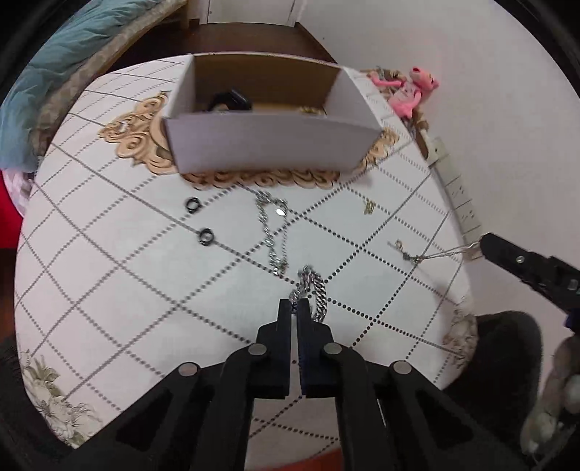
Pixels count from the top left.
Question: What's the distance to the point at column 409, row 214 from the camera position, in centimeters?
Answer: about 23.7cm

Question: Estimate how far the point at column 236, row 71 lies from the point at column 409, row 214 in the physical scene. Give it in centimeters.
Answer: about 26.0cm

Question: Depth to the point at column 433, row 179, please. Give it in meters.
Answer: about 0.280m

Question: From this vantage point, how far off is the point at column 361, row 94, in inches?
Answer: about 7.4in

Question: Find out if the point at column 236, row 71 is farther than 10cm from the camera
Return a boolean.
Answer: true

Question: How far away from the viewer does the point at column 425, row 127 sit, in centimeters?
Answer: about 65.6cm

